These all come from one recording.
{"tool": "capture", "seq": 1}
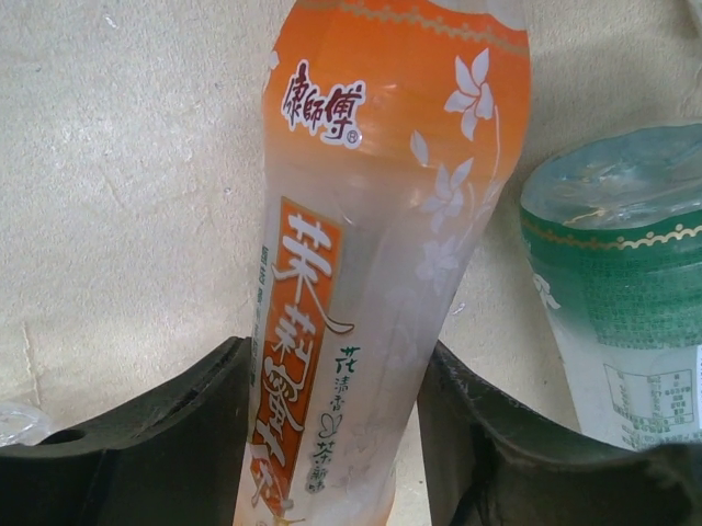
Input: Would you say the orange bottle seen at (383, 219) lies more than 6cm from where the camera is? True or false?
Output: true
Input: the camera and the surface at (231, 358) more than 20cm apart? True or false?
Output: false
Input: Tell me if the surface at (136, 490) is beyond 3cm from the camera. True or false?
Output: true
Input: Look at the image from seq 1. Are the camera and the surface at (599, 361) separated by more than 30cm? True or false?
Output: false
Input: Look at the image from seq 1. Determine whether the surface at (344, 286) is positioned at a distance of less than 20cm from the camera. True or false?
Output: true
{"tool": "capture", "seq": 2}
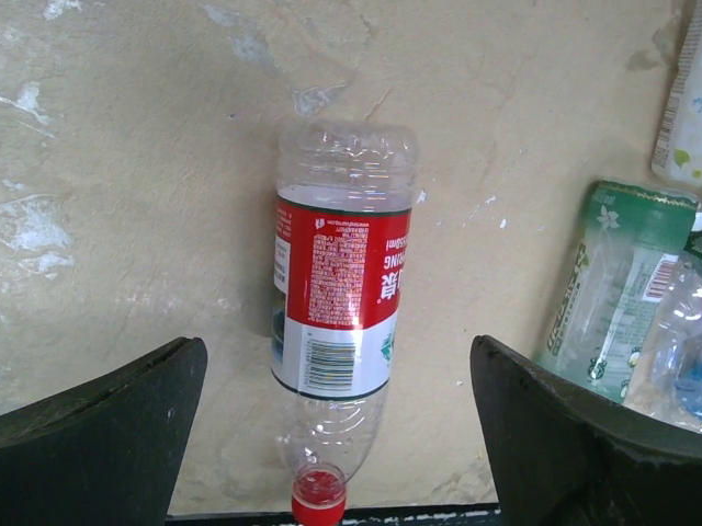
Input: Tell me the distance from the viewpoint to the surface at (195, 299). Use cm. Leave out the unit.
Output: 24.2
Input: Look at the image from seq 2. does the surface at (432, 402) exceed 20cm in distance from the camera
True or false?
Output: true
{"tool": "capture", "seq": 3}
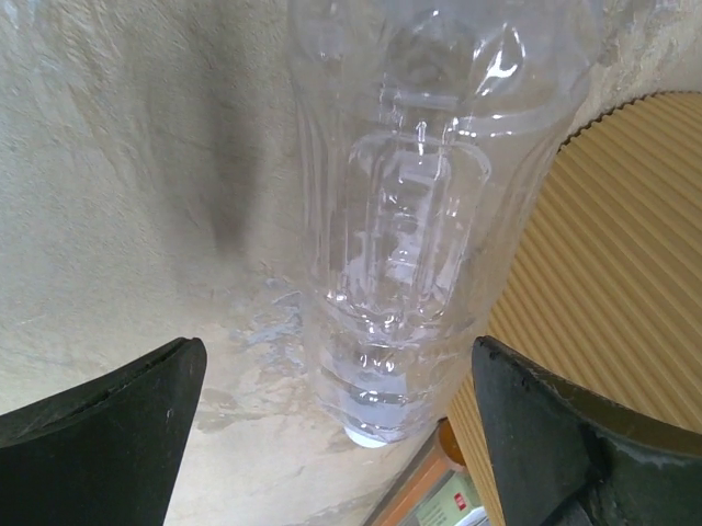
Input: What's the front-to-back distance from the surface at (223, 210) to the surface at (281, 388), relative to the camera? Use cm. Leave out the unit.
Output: 9.5
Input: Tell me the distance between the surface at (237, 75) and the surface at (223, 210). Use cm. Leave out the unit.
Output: 4.6
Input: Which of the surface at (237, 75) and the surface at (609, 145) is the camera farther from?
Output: surface at (609, 145)
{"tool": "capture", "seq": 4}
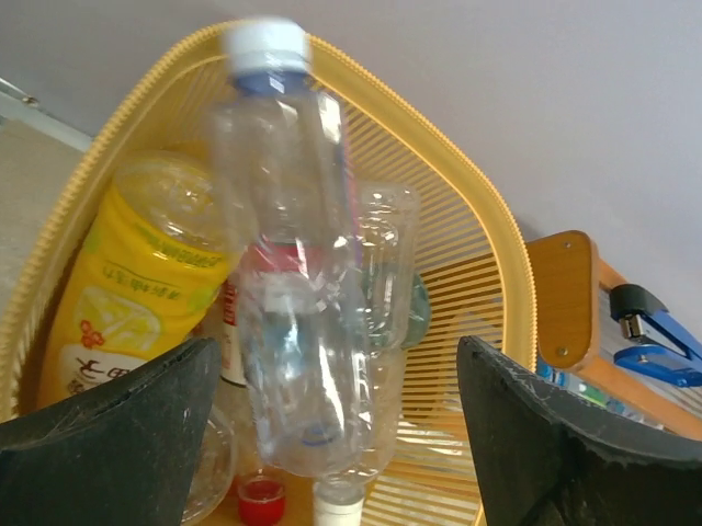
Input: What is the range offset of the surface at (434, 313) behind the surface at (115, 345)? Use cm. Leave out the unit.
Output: 12.6
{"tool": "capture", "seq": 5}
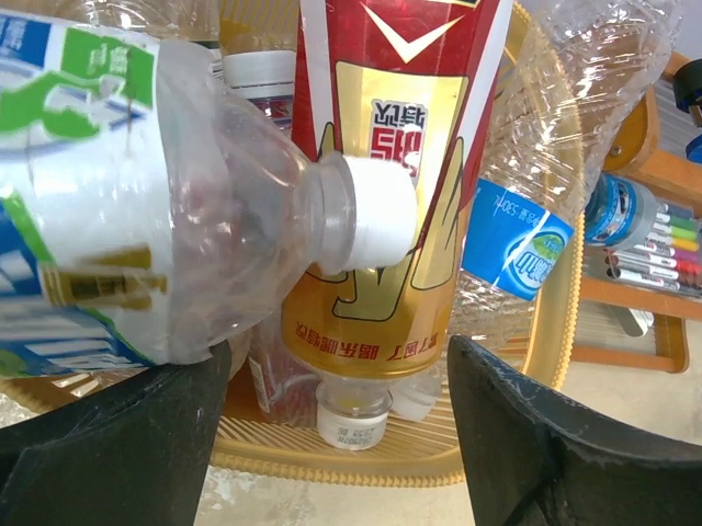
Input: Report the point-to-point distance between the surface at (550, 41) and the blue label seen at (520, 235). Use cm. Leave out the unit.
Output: 8.9
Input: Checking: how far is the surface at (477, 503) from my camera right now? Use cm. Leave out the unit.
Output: 11.2
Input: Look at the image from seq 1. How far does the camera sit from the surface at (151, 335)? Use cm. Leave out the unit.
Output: 17.3
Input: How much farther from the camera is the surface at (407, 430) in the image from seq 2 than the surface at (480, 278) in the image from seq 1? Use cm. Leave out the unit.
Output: 16.7
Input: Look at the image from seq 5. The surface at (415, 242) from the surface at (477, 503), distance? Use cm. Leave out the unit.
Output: 7.6
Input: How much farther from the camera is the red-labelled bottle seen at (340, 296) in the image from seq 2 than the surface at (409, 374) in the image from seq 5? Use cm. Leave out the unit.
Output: 3.3
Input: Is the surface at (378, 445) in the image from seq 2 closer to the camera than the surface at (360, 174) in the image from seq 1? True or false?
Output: false
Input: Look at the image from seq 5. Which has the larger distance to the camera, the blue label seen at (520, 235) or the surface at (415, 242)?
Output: blue label seen at (520, 235)
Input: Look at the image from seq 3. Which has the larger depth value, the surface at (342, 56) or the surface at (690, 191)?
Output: surface at (690, 191)
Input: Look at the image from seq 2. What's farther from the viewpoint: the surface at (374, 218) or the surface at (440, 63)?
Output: surface at (440, 63)
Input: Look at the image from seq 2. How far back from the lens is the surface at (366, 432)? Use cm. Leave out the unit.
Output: 24.1
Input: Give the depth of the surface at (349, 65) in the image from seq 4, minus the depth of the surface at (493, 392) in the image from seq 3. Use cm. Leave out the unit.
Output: 11.2
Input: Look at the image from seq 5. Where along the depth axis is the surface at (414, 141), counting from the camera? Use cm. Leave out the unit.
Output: 13.9
